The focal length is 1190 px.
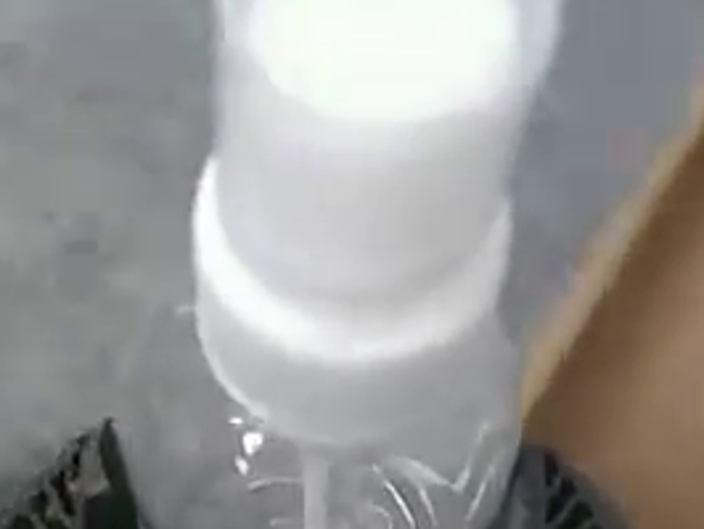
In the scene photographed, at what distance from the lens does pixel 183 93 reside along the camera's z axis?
1.308ft

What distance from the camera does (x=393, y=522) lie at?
0.373 feet

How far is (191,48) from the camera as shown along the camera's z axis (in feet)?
1.347

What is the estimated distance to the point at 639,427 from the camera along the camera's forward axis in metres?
0.350

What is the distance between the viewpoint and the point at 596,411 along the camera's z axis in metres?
0.351

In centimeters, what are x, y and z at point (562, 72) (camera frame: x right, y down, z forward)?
(7.5, -6.9, 42.4)

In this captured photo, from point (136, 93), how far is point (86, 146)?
2.7cm

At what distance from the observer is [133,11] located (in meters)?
0.418

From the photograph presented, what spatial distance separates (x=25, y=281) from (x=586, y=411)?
17.0 cm

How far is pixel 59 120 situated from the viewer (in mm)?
389

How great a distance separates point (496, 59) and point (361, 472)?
0.170ft

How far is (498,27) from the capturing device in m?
0.064

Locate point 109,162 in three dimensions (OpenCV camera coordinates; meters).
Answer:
(-0.077, -0.032, 0.380)

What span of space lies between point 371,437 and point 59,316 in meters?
0.262
